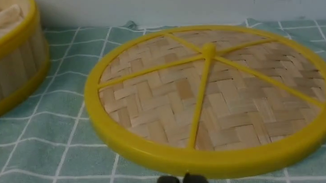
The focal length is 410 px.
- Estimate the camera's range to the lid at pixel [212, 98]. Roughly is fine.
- approximately 37 cm
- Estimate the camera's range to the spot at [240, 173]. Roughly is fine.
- approximately 32 cm
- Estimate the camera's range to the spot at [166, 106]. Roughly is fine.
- approximately 37 cm
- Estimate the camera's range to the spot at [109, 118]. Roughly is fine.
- approximately 37 cm
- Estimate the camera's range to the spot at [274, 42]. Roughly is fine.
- approximately 47 cm
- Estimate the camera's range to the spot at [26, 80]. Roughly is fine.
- approximately 43 cm
